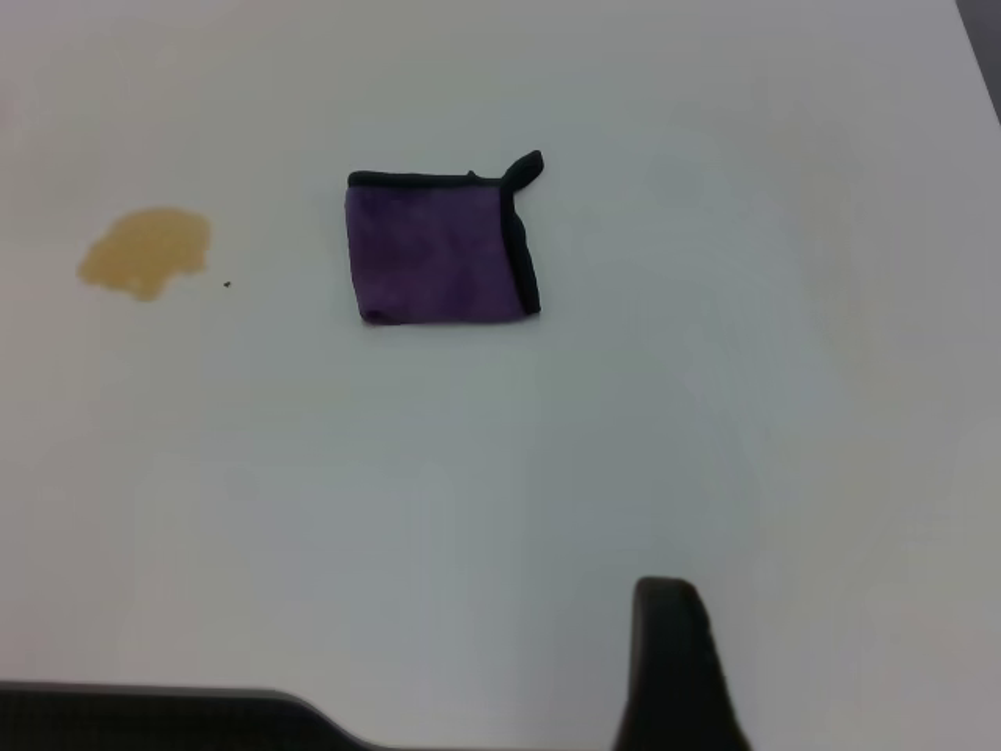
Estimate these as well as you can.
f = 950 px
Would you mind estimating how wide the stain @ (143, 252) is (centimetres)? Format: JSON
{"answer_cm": 7.9}
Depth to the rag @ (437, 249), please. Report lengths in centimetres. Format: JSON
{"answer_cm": 59.6}
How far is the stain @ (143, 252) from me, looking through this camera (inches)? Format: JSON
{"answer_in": 23.8}
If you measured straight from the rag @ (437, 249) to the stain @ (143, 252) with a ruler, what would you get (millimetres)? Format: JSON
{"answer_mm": 186}
